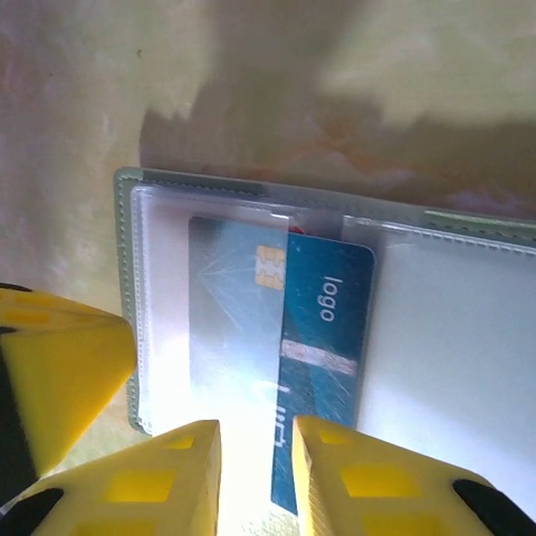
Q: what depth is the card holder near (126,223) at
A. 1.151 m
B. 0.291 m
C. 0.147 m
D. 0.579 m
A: C. 0.147 m
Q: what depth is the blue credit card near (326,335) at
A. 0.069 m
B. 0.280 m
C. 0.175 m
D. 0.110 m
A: D. 0.110 m
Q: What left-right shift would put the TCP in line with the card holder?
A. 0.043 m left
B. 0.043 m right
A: A. 0.043 m left
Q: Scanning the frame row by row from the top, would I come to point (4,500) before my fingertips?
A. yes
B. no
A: B. no
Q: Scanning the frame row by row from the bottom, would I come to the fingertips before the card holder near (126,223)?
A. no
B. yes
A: B. yes
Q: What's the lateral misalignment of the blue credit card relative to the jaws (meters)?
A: 0.018 m right
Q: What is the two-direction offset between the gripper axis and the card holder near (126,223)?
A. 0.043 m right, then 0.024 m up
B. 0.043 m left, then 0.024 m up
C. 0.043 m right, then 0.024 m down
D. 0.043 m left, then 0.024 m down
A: B. 0.043 m left, then 0.024 m up
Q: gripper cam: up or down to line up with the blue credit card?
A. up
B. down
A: A. up
